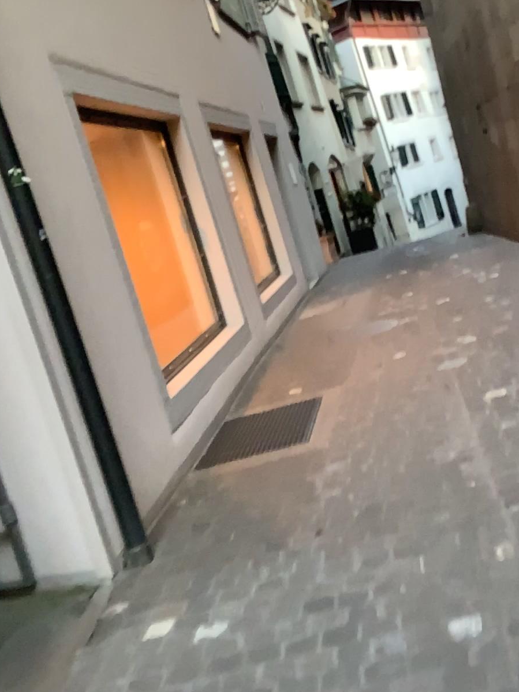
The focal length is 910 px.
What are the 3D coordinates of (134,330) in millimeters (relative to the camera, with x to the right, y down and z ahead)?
(-631, -78, 4697)

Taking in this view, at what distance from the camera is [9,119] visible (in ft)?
12.8

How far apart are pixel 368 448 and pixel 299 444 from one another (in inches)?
21.9

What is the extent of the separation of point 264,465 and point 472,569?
6.22ft

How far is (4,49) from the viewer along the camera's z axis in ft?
13.2

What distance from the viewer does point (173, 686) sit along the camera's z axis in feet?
8.97

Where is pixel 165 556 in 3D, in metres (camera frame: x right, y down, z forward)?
(-0.38, 0.84, 3.80)

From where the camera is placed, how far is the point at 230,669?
108 inches

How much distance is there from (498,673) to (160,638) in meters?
1.18

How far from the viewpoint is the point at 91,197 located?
454 centimetres

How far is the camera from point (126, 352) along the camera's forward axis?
454cm

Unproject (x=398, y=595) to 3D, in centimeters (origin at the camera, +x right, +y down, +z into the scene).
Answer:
(43, 77, 287)

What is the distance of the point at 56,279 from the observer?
3850 millimetres

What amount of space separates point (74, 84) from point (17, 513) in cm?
232

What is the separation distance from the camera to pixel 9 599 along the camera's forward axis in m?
3.84

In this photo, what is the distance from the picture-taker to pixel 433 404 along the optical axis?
15.7ft
